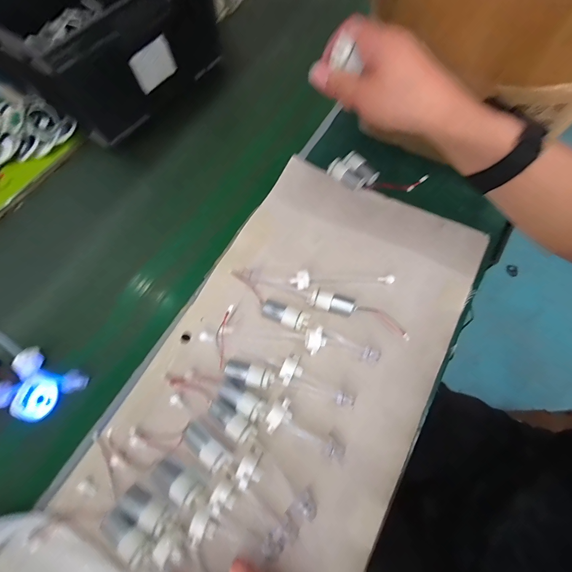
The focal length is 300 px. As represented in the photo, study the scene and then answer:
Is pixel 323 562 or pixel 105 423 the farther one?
pixel 105 423

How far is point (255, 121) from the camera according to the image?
25.13 inches

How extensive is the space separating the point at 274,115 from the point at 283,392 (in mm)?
552

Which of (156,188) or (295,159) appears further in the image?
(156,188)

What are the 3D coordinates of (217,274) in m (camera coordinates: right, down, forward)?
(-0.099, -0.017, 0.445)

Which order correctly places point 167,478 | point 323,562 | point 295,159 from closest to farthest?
1. point 323,562
2. point 167,478
3. point 295,159

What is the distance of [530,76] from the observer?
1.047 ft

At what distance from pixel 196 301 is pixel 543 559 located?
19.27 inches

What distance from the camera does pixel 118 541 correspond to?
1.064ft

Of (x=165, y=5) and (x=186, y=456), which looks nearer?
(x=186, y=456)

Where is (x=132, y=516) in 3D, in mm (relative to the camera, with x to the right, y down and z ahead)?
(-168, 251, 333)

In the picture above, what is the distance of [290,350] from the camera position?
39.4cm

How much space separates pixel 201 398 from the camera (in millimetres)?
379

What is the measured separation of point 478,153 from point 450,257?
187 mm

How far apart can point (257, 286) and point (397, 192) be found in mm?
276

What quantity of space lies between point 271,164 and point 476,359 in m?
1.150

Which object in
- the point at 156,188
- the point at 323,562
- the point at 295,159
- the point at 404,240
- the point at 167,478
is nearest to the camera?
the point at 323,562

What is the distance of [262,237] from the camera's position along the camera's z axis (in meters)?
0.452

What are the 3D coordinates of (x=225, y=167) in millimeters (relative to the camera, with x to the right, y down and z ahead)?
(-129, -255, 653)

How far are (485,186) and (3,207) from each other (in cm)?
75.8

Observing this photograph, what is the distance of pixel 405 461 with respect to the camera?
0.348 meters

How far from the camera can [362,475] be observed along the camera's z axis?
13.52 inches

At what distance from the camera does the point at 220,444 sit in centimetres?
35.4
